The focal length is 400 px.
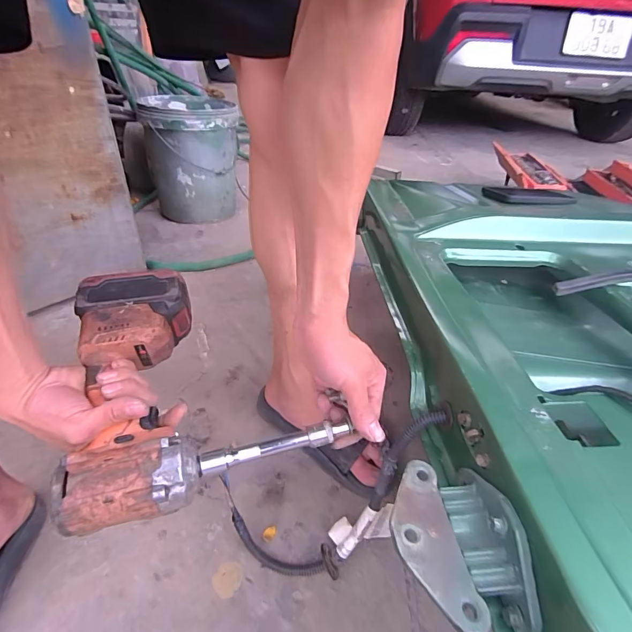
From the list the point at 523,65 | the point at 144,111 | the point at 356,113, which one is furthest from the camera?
the point at 523,65

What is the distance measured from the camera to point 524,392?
38.3 cm

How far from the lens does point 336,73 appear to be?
299mm

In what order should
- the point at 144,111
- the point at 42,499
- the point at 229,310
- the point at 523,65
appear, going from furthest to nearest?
the point at 523,65 > the point at 144,111 > the point at 229,310 > the point at 42,499

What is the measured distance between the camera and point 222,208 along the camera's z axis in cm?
135.7

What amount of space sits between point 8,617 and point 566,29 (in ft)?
9.720

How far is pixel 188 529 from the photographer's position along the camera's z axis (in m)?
0.549

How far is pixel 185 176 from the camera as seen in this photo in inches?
48.94

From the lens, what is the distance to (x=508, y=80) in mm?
2037

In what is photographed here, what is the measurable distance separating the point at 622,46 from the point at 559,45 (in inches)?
12.63

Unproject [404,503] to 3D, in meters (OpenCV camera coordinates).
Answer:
(0.072, 0.154, 0.324)

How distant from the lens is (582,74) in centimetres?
210.1

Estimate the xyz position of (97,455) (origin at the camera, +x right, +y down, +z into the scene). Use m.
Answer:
(-0.188, 0.120, 0.341)

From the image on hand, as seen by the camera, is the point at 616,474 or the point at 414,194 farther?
the point at 414,194

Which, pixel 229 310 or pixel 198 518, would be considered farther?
pixel 229 310

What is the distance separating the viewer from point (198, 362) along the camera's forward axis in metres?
0.814

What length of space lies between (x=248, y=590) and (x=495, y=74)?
2.481 meters

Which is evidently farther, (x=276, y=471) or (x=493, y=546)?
(x=276, y=471)

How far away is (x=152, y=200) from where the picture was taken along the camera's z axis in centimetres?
151.6

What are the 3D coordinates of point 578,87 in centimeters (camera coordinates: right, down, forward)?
(138.7, -120.8, 209.2)

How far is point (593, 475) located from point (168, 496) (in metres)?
0.355

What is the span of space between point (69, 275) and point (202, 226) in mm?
498

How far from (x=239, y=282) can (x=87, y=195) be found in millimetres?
390
